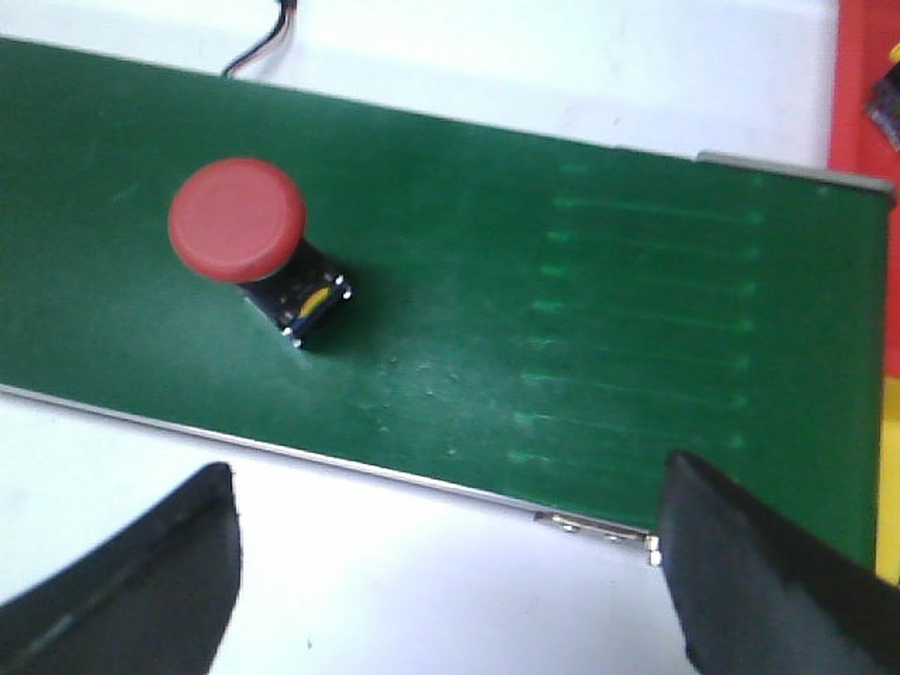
In the wrist cam view, is the red button at pixel (239,211) up or down from where the gripper points, and by how much? Answer in a sentence.
Answer:
Offset is 0.031 meters up.
What's the sideways correction so the jaws line up with the red button at pixel (239,211)? Tell me briefly.
Answer:
Approximately 0.062 meters left.
Tell me how much farther the gripper must advance to line up with the red button at pixel (239,211). Tell me briefly.
Answer:
0.097 meters in the pointing direction.
